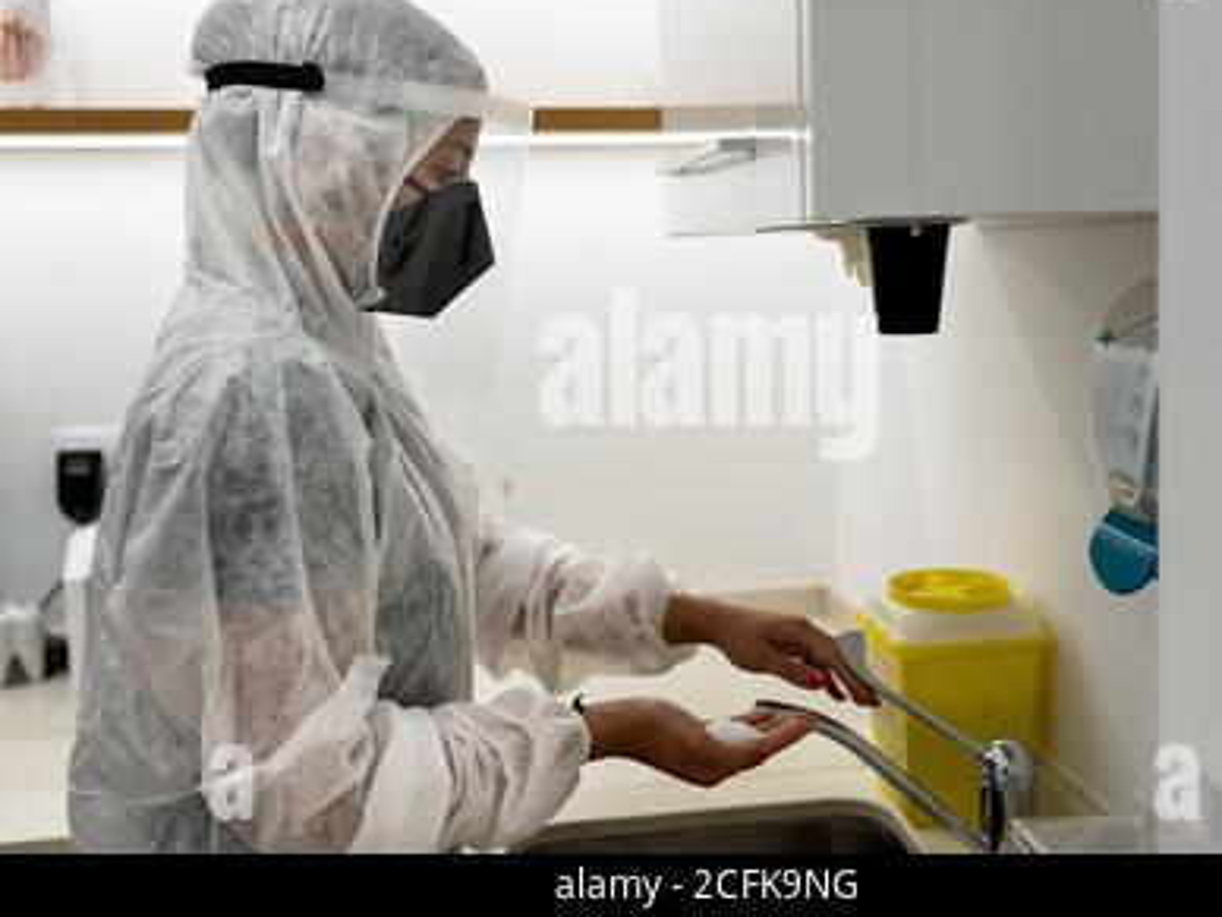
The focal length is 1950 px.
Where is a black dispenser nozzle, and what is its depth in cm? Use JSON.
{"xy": [908, 275], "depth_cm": 174.5}
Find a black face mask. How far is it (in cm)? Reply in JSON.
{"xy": [433, 250], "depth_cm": 164.4}
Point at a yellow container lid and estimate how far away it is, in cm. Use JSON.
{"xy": [949, 590], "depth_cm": 191.7}
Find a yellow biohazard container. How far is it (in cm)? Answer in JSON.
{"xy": [952, 675], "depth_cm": 186.5}
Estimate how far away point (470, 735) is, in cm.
146.4
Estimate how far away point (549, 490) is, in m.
2.473
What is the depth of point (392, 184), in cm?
159.6
